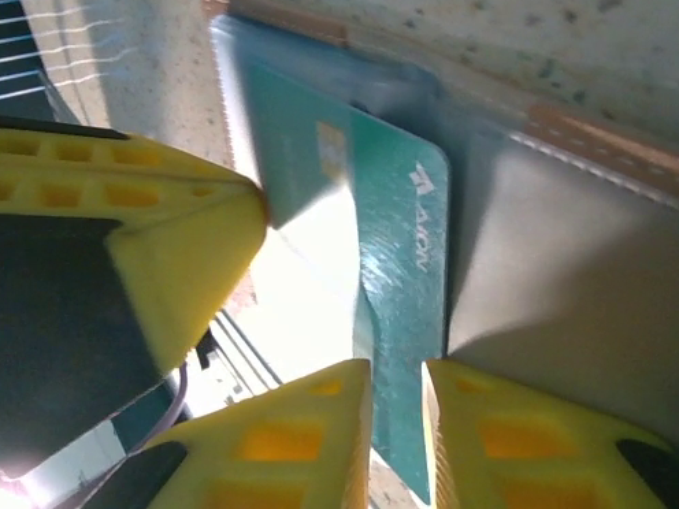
Question: my fingertips and the teal card seen at (408, 251): how far apart, in inches?
Answer: 1 inch

